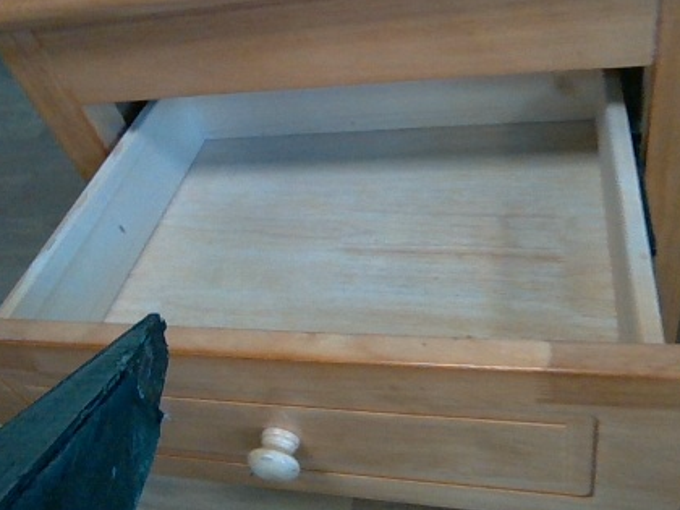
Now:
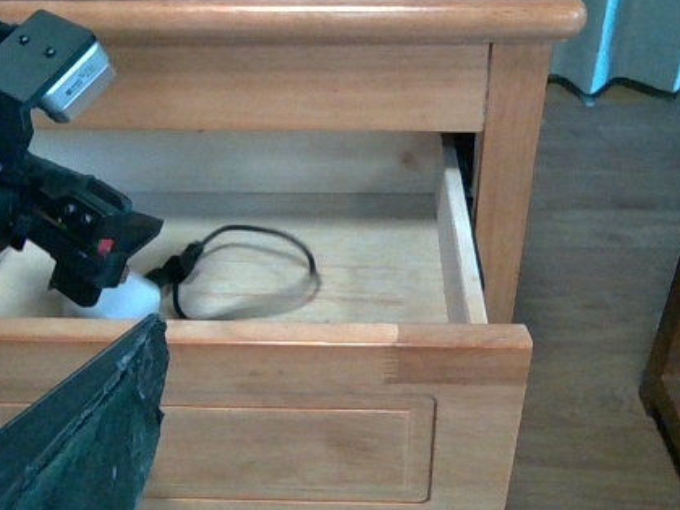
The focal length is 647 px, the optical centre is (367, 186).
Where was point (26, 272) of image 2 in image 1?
[183, 229]
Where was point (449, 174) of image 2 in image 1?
[612, 112]
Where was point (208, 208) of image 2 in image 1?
[347, 150]
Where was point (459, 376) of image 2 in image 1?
[624, 400]
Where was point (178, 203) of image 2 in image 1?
[316, 146]
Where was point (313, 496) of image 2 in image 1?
[467, 483]
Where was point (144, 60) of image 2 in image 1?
[261, 21]
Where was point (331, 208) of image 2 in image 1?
[477, 143]
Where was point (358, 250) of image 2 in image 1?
[509, 194]
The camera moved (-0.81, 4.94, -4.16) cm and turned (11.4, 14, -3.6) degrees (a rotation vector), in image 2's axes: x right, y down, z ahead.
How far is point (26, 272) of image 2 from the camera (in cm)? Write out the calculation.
Same point in image 1: (183, 229)
Lens distortion: small
With the camera's turn undone = (183, 229) rotated by (-11.4, -14, 3.6) degrees = (-23, 356)
Parallax in y = 356 − 272 = 84 px
Pixels from centre = 356 − 186 = 170 px
Depth = (focal length × move down − pixels from centre × move ahead) / parallax = (647 × 4.94 − 170 × (-4.16)) / 84 = (3196.18 − (-707.2)) / 84 = 3903.38 / 84 = 46.5 cm
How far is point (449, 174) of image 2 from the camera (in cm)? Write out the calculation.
Same point in image 1: (612, 112)
Lens distortion: small
With the camera's turn undone = (612, 112) rotated by (-11.4, -14, 3.6) degrees = (443, 252)
Parallax in y = 252 − 174 = 78 px
Pixels from centre = 252 − 186 = 66 px
Depth = (focal length × move down − pixels from centre × move ahead) / parallax = (647 × 4.94 − 66 × (-4.16)) / 78 = (3196.18 − (-274.56)) / 78 = 3470.74 / 78 = 44.5 cm
